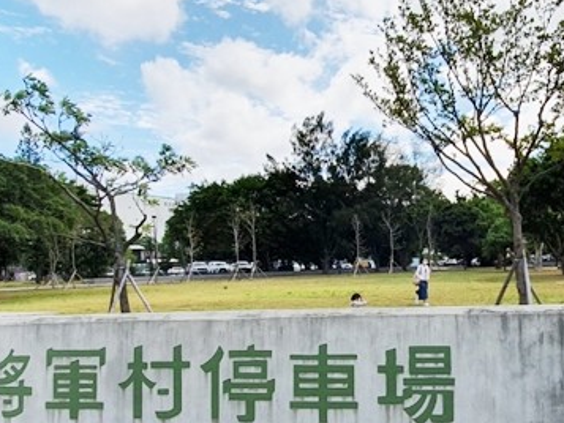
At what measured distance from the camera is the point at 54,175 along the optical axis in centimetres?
2365

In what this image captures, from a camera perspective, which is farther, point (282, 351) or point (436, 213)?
point (436, 213)

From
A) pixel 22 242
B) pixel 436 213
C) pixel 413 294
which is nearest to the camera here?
pixel 413 294

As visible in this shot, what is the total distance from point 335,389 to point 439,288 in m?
23.6

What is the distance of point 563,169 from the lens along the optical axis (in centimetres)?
3296

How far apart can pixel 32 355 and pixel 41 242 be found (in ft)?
127

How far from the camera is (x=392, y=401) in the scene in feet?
8.89

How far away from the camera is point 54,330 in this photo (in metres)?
3.45

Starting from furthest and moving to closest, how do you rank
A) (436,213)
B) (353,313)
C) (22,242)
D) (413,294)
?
(436,213) → (22,242) → (413,294) → (353,313)

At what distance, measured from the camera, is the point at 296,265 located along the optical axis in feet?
195

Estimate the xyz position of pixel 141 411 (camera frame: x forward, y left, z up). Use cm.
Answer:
(318, 61, -93)

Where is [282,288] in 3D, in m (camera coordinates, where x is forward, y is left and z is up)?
(31.91, -0.21, -3.70)

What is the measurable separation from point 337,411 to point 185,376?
73cm

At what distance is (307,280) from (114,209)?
20.8 m

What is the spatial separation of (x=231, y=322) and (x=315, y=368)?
17.8 inches

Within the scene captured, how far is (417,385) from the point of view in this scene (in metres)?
2.68

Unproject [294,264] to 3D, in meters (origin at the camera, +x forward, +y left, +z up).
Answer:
(58.29, -1.45, -4.73)

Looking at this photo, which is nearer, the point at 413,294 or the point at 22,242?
the point at 413,294

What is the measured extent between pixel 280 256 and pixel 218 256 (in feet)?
36.8

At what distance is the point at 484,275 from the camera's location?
37.0 m

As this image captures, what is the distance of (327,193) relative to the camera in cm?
5138

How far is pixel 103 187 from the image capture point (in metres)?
21.7
